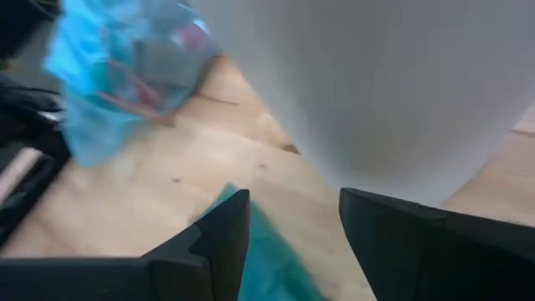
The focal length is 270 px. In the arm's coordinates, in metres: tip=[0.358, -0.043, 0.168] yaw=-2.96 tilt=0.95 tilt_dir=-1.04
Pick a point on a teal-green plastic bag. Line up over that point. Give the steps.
Teal-green plastic bag: at (276, 278)
Spot straight below the gripper: (361, 257)
Gap right in the picture ≈ -0.082 m
Gap up in the picture ≈ -0.015 m
Picture right, in the arm's axes = (cos(yaw), sin(yaw)) = (cos(-2.96), sin(-2.96)) = (-0.984, -0.181)
Picture up, in the arm's axes = (-sin(yaw), cos(yaw)) = (0.181, -0.984)
Move = gap right * picture right + gap up * picture up = -0.082 * (-0.984, -0.181) + (-0.015) * (0.181, -0.984) = (0.078, 0.030) m
Goal = tip + move = (0.358, -0.043) + (0.078, 0.030) = (0.436, -0.013) m
Length of the move = sqrt(0.078^2 + 0.030^2) = 0.084 m
Lined up before moving (within 0.02 m)? 0.084 >= 0.02, so no
